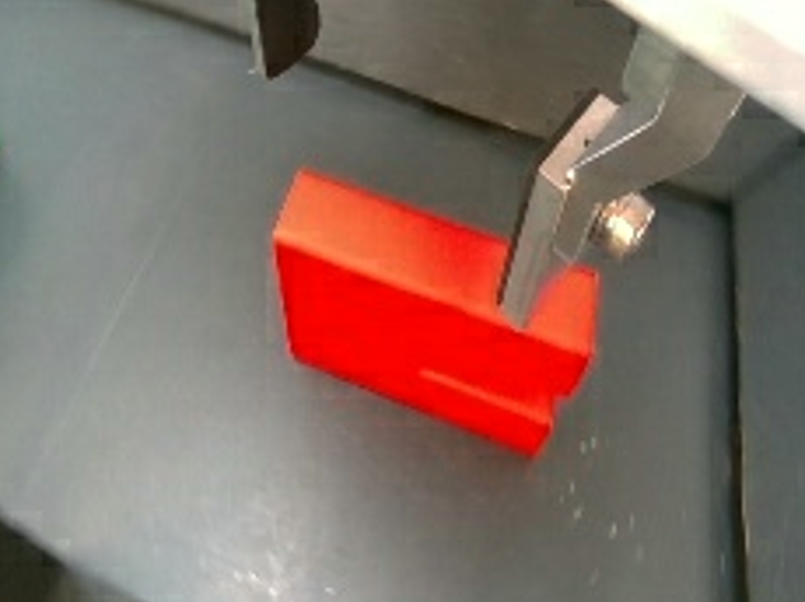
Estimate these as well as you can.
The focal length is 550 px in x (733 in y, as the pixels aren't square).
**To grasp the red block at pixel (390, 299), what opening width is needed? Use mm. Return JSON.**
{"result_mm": 62}

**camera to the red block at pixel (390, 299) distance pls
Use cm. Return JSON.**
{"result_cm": 17.3}

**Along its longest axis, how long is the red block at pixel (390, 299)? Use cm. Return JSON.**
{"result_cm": 9.8}

